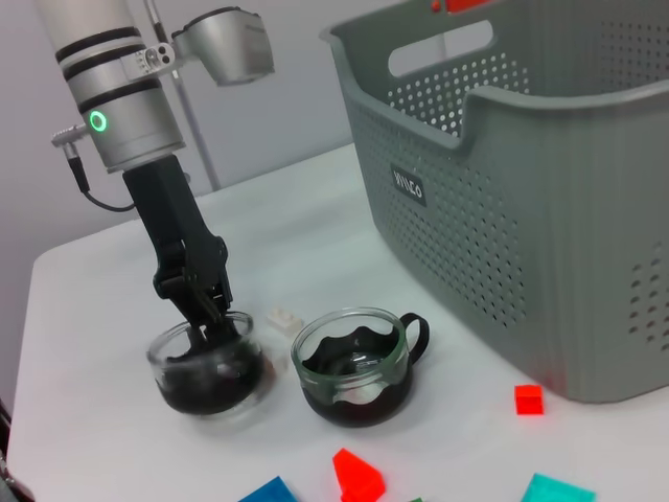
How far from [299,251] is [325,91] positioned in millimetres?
299

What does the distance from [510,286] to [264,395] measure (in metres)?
0.202

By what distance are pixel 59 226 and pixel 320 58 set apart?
40.3cm

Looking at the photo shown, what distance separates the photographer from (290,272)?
62.3 cm

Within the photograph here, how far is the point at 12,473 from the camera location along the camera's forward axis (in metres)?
0.462

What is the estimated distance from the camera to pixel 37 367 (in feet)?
1.902

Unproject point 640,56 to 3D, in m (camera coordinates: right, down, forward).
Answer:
(0.260, -0.171, 0.558)

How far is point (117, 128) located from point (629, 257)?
309mm

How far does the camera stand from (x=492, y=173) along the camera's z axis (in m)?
0.350

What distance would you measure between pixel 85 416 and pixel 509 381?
325 mm

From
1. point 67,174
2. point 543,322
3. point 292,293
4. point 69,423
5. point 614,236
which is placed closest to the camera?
point 614,236

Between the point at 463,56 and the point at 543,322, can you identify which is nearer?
the point at 543,322

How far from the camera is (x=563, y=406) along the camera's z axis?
15.59 inches

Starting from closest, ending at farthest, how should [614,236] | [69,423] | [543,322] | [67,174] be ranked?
[614,236], [543,322], [69,423], [67,174]

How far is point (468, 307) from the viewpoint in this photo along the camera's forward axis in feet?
1.503

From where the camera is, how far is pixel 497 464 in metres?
0.370

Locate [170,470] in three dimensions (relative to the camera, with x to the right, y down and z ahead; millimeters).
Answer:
(-114, 145, 429)

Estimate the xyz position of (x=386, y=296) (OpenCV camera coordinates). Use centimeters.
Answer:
(3.9, 3.7, 54.8)

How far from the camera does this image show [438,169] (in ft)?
1.349

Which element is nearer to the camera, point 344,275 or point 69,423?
point 69,423

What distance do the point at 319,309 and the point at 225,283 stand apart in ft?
0.342

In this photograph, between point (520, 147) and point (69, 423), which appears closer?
point (520, 147)

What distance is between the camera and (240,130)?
0.843 metres
